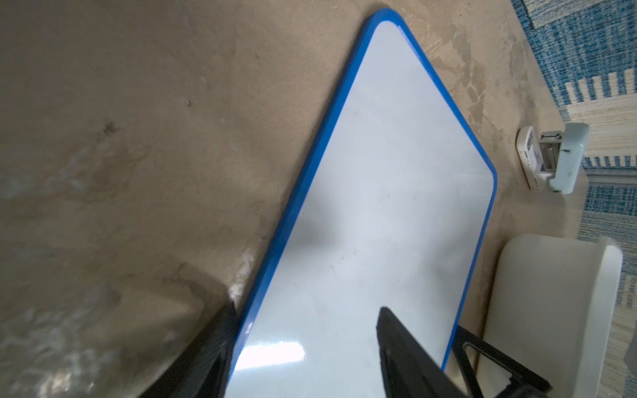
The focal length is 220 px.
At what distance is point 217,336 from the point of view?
77mm

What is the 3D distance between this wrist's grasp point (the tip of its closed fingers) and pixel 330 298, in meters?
0.020

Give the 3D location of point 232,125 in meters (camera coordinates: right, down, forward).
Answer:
(-0.028, -0.023, 0.081)

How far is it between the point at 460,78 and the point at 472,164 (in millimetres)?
66

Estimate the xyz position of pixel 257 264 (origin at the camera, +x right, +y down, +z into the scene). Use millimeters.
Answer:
(-20, 27, 90)

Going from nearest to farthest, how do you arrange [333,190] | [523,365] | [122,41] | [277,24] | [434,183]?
[122,41]
[277,24]
[333,190]
[434,183]
[523,365]

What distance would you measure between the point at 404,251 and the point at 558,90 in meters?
0.404

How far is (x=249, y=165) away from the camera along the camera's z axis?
3.38 inches

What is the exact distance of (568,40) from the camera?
0.967 ft

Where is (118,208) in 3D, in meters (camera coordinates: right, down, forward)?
(-0.057, 0.004, 0.067)

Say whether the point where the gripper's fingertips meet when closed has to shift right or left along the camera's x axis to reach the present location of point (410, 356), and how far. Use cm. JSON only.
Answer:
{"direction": "right", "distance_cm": 3.1}

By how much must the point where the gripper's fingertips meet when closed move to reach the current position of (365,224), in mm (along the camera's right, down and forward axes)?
(31, -34, 26)

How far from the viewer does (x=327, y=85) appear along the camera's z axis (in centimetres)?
10.1

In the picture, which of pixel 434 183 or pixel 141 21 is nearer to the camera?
pixel 141 21

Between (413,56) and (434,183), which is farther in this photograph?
(434,183)

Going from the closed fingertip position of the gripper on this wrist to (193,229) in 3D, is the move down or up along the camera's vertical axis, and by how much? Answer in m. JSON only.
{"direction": "up", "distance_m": 0.039}

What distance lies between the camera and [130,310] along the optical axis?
0.069 meters

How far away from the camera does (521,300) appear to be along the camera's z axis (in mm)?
212

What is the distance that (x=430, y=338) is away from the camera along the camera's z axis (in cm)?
17.3

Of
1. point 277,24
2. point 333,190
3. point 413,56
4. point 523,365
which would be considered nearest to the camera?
point 277,24

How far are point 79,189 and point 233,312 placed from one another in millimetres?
62

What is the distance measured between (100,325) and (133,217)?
0.101 feet

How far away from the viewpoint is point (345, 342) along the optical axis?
122mm

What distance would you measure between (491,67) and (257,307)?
0.884 ft

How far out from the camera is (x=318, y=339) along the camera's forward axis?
0.111 metres

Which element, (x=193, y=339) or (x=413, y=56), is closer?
(x=193, y=339)
